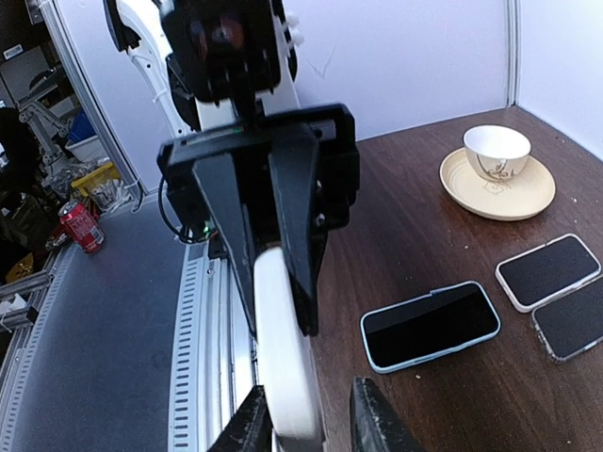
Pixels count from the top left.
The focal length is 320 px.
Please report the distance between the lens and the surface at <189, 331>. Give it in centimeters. Approximately 39.5 centimeters.
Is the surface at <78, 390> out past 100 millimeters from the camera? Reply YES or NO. YES
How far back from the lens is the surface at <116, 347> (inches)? The surface at <116, 347> sits about 15.5 inches away.
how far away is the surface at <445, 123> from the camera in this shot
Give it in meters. The surface at <445, 123> sits about 0.665 meters away.
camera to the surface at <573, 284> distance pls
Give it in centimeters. Around 29.1 centimeters.
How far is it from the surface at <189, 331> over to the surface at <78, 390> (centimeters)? It comes to 20.9 centimeters.
